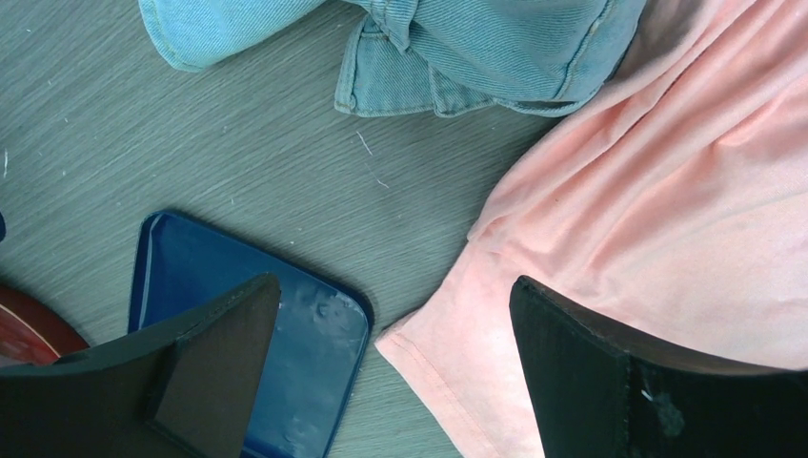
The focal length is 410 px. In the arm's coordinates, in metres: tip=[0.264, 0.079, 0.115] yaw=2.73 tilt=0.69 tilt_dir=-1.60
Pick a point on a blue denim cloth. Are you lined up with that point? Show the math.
Blue denim cloth: pixel (455, 78)
Where the gripper would land if it went straight down: (444, 223)
Gap right in the picture ≈ 0.011 m
Gap up in the picture ≈ 0.077 m
Picture right, in the arm's axes = (cos(yaw), sin(yaw)) = (cos(2.73), sin(2.73)) = (-0.916, 0.400)
Picture up, in the arm's axes = (-sin(yaw), cos(yaw)) = (-0.400, -0.916)
Move = gap right × picture right + gap up × picture up = 0.011 × (-0.916, 0.400) + 0.077 × (-0.400, -0.916) = (-0.041, -0.066) m
Goal = tip + move = (0.264, 0.079) + (-0.041, -0.066) = (0.223, 0.013) m
Length of the move = √((-0.041)² + (-0.066)²) = 0.078 m
Lined up (within 0.02 m)? 0.078 ≥ 0.02, so no
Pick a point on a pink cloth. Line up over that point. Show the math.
Pink cloth: pixel (646, 212)
Where the gripper would land if it went straight down: (444, 223)
Gap right in the picture ≈ 0.105 m
Gap up in the picture ≈ 0.014 m
Picture right, in the arm's axes = (cos(yaw), sin(yaw)) = (cos(2.73), sin(2.73)) = (-0.916, 0.400)
Picture up, in the arm's axes = (-sin(yaw), cos(yaw)) = (-0.400, -0.916)
Move = gap right × picture right + gap up × picture up = 0.105 × (-0.916, 0.400) + 0.014 × (-0.400, -0.916) = (-0.102, 0.029) m
Goal = tip + move = (0.264, 0.079) + (-0.102, 0.029) = (0.162, 0.108) m
Length of the move = √((-0.102)² + 0.029²) = 0.106 m
Lined up to begin with (within 0.02 m)? 0.106 ≥ 0.02, so no
